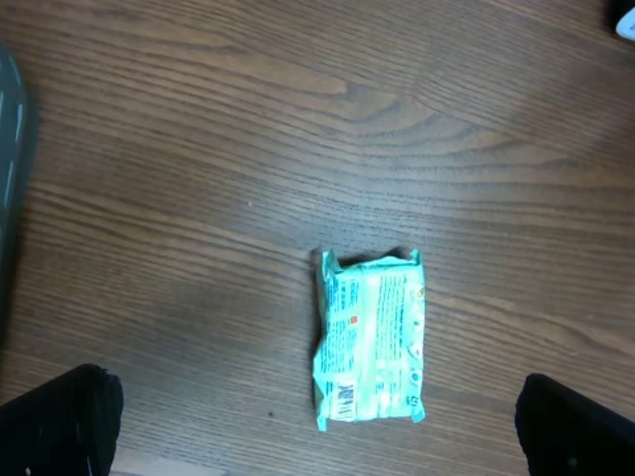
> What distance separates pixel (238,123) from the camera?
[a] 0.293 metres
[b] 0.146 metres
a
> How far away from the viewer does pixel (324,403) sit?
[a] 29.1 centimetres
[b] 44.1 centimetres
a
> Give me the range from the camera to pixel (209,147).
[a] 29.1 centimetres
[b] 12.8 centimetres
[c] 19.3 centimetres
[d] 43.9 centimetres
a
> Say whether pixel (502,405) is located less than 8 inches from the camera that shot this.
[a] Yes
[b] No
b
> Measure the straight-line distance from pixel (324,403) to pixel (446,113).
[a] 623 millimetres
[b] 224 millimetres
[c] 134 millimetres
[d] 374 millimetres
b
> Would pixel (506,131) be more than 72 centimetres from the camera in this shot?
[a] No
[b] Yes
a
